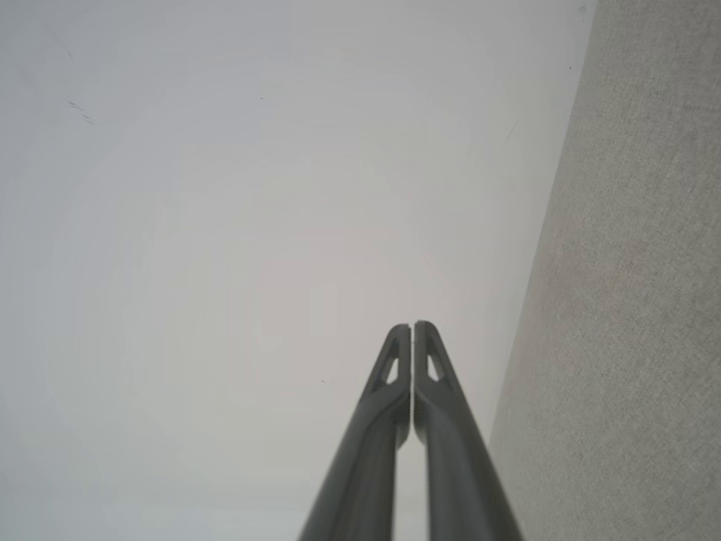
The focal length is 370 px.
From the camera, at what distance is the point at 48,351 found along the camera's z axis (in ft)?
2.15

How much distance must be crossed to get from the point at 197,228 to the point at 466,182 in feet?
1.34

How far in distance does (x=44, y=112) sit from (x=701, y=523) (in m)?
0.76

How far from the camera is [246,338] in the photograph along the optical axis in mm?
644

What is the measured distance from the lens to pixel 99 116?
0.53 meters

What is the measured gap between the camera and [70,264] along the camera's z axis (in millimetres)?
605

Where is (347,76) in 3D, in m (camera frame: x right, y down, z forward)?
(-0.016, -0.260, 0.521)

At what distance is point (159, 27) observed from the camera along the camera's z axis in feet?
1.62

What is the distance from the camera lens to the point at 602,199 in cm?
22.8

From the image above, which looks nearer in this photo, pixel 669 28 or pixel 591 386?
pixel 669 28

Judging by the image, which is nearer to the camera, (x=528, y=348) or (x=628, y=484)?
(x=628, y=484)

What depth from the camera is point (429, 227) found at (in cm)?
58.1

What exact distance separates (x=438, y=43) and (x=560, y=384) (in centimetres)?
46.4

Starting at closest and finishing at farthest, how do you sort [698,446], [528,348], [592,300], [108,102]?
[698,446], [592,300], [528,348], [108,102]

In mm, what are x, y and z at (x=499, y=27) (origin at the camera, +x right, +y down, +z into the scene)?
(187, -327, 497)

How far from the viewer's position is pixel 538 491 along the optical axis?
296 mm

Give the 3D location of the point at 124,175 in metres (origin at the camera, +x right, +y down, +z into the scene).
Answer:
(-0.324, -0.130, 0.560)

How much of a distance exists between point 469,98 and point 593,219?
0.36 meters

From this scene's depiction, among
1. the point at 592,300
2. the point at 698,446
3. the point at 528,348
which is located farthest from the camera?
the point at 528,348

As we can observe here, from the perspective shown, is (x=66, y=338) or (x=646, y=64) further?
(x=66, y=338)

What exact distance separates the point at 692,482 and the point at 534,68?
53.7 centimetres

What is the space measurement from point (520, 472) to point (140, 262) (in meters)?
0.60

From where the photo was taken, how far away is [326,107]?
1.720 ft
